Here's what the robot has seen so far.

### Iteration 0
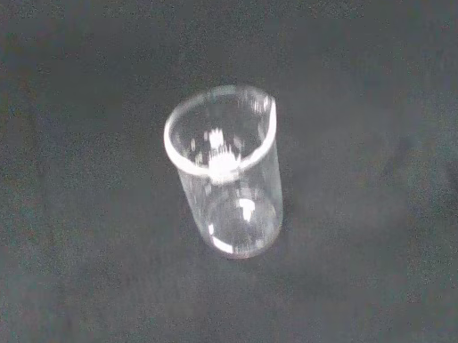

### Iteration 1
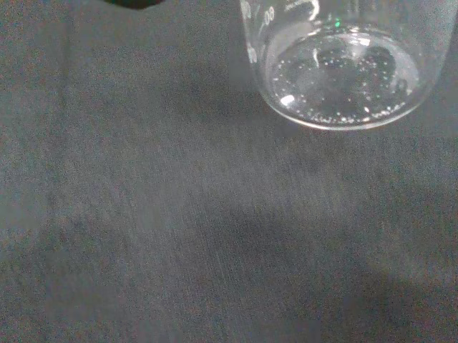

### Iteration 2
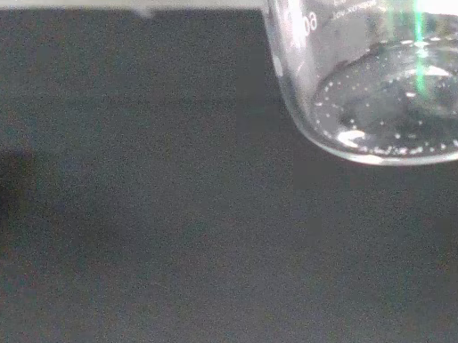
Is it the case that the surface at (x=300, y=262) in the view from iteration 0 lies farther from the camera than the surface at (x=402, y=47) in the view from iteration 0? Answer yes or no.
No

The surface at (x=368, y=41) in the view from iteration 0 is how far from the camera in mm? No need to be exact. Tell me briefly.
Roughly 407 mm from the viewpoint.

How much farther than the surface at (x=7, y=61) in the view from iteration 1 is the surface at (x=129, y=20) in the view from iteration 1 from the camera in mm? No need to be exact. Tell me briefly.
Looks like 44 mm.

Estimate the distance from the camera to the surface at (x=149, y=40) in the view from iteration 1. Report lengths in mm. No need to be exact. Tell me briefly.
Around 228 mm.

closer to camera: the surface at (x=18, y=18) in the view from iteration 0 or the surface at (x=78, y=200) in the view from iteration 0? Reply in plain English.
The surface at (x=78, y=200) in the view from iteration 0, it seems.

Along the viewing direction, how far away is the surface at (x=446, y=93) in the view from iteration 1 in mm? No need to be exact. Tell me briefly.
About 225 mm.

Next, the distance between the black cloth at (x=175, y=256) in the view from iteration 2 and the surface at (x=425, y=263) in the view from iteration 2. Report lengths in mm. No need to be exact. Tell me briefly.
Best guess: 181 mm.

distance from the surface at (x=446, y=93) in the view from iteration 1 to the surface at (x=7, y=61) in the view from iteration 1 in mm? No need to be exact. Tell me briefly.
About 212 mm.

